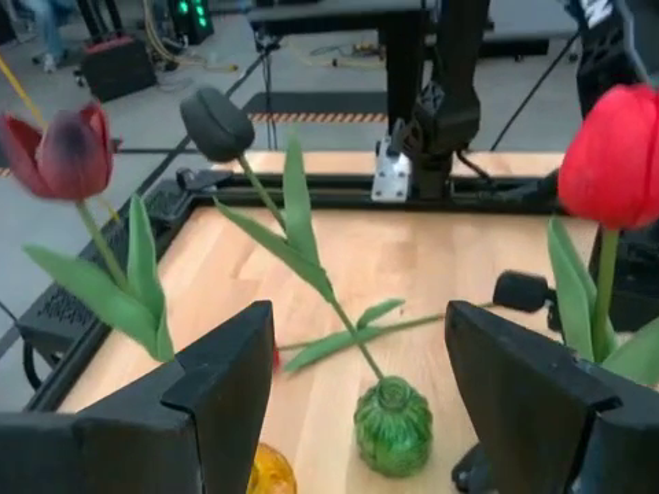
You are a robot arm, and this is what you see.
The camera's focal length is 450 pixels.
Need the closer of the point at 364,78 and the point at 186,140 to the camera.
[A] the point at 186,140 [B] the point at 364,78
=> A
How far does the camera sit from the point at 650,325?
[A] 24 cm [B] 15 cm
=> B
How far from the camera would you say the point at 283,80 is?
[A] 188 cm [B] 349 cm [C] 101 cm
=> B
Tell me the distance from the viewpoint to the point at 553,24.
[A] 103 cm [B] 193 cm
=> A
Distance from the point at 650,325 to the point at 553,24?
[A] 112 cm [B] 55 cm
=> A
The point at 342,443 to the point at 283,80, how far?
[A] 742 cm [B] 1592 cm [C] 161 cm [D] 346 cm
=> D
In terms of depth, which comes first from the camera: the point at 479,386 or the point at 342,443?
[A] the point at 479,386 [B] the point at 342,443
=> A
